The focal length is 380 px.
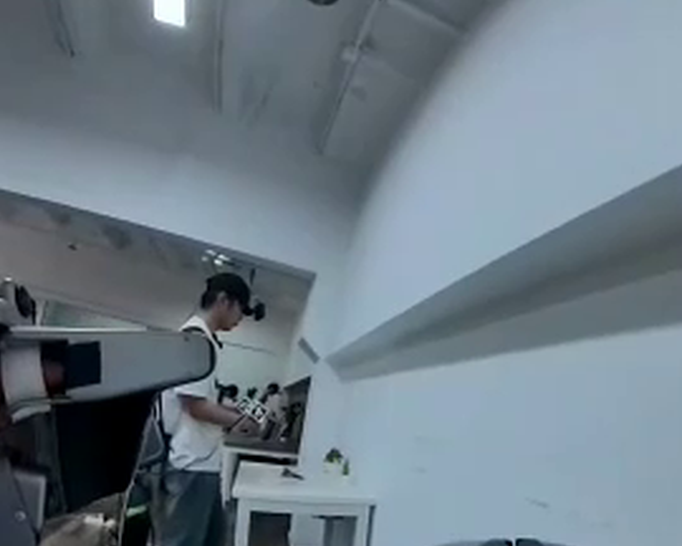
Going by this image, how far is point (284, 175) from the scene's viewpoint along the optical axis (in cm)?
321.8

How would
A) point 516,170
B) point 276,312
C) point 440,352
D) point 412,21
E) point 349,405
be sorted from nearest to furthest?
point 516,170, point 440,352, point 412,21, point 349,405, point 276,312

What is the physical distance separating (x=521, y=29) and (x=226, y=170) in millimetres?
2488

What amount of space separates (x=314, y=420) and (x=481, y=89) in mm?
2277

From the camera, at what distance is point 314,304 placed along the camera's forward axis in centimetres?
291.7

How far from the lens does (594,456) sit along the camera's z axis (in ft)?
1.61

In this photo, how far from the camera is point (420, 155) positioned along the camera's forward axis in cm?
172.3

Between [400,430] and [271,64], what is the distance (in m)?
2.56

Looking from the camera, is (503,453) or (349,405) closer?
(503,453)

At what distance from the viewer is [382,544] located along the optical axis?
1.30 m

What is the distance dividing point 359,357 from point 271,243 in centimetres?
121.2

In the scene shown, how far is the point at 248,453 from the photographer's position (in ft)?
9.53

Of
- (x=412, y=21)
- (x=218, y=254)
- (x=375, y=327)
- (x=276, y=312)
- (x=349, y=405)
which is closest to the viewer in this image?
(x=375, y=327)

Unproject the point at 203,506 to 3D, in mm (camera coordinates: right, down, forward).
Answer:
(-638, 900, 1491)

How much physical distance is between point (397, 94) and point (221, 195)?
1462 millimetres

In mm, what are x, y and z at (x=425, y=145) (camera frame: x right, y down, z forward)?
(342, -574, 1701)

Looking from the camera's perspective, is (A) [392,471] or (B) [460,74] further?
(B) [460,74]

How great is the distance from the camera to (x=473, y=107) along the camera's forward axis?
124.0 cm

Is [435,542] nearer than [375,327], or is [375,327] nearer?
[435,542]

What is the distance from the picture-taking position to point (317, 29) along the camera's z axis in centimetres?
239.3

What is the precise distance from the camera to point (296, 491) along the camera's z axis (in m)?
1.51

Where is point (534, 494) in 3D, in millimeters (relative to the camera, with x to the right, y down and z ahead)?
(356, 444, 607)

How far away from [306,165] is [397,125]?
2.913 feet
